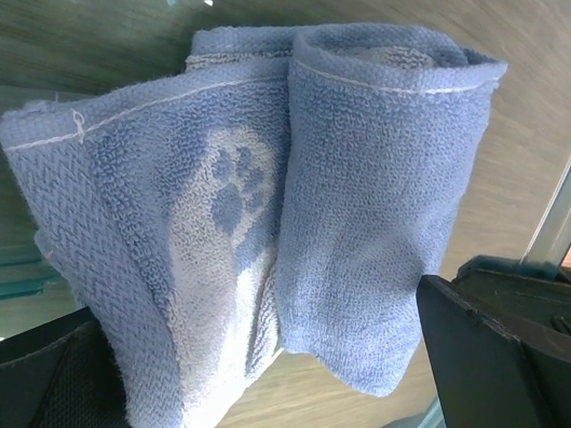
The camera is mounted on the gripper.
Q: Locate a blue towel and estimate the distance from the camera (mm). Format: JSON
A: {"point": [283, 183], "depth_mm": 140}
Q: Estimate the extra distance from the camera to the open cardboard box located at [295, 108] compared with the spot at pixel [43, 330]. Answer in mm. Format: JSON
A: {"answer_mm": null}
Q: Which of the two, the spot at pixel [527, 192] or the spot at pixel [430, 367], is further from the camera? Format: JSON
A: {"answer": "spot at pixel [430, 367]"}
